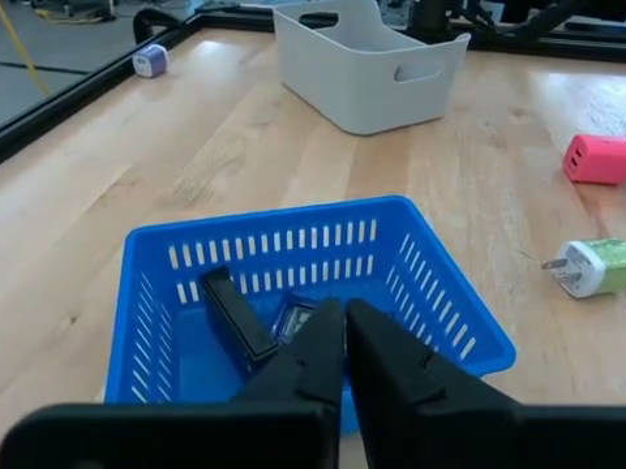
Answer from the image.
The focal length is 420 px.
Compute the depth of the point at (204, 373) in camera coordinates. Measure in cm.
21.8 cm
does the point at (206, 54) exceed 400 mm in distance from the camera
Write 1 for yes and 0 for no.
1
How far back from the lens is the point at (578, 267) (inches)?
10.2 in
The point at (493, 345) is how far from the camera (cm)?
17.5 cm
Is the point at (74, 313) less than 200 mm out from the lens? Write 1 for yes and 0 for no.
0
